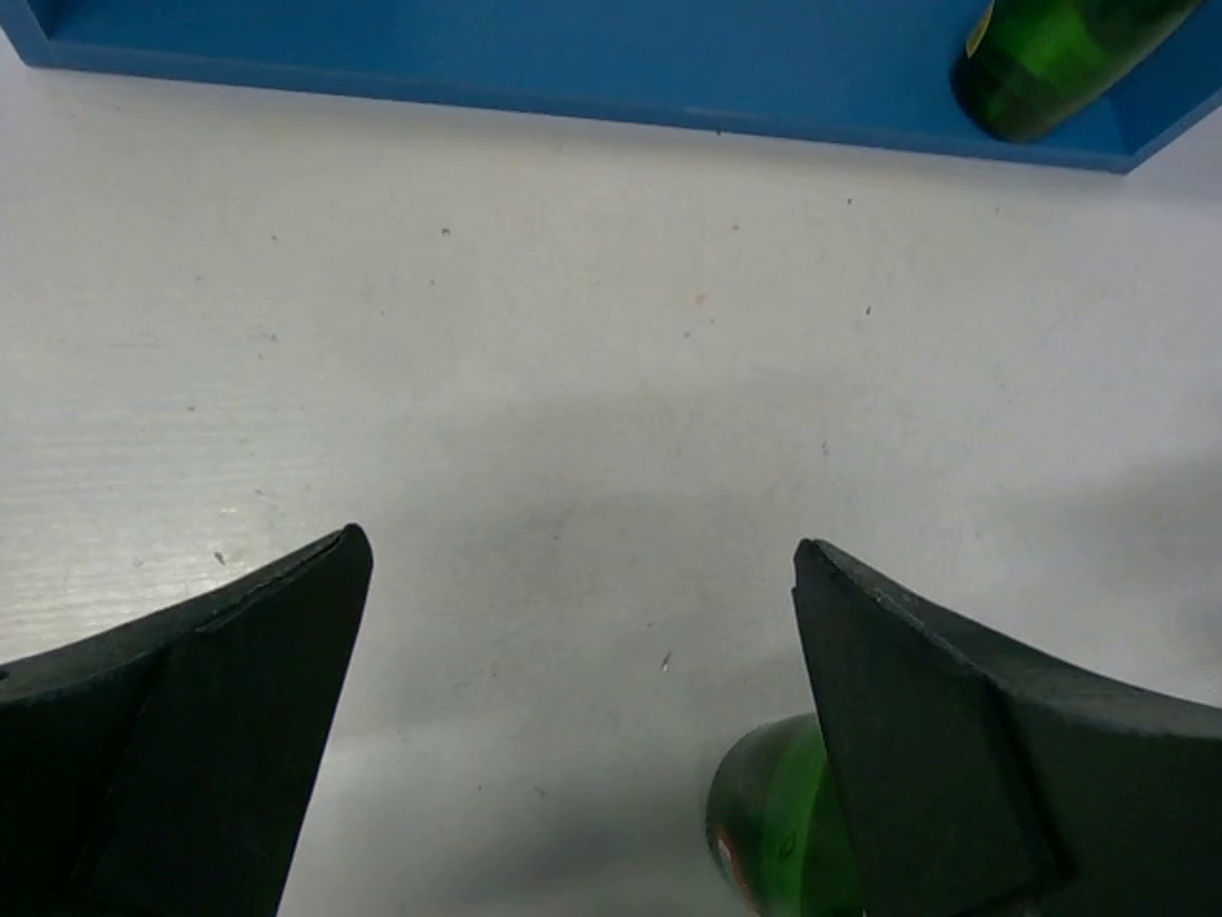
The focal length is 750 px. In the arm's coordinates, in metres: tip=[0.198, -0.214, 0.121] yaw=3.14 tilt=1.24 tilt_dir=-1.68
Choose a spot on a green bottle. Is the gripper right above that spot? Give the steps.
Green bottle: pixel (1041, 58)
Where the gripper would land: (493, 623)
Offset right in the picture ≈ 0.216 m
Offset up in the picture ≈ 0.246 m
Picture right, in the arm's axes = (cos(yaw), sin(yaw)) = (cos(3.14), sin(3.14)) = (-1.000, 0.002)
Picture up, in the arm's axes = (-sin(yaw), cos(yaw)) = (-0.002, -1.000)
Move = offset right · picture right + offset up · picture up = 0.216 · (-1.000, 0.002) + 0.246 · (-0.002, -1.000) = (-0.216, -0.246) m
Target = tip + move = (0.198, -0.214) + (-0.216, -0.246) = (-0.018, -0.460) m
Distance to move = √((-0.216)² + (-0.246)²) = 0.327 m
Lined up (within 0.02 m)? 0.327 ≥ 0.02, so no
